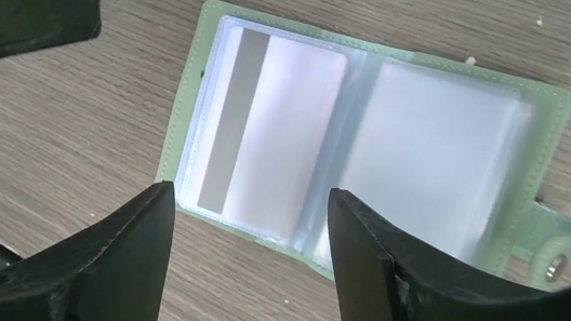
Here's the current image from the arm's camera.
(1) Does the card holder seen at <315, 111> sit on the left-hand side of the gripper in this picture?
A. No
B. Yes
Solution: A
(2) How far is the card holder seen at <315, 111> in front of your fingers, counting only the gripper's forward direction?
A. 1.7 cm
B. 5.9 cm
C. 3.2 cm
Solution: B
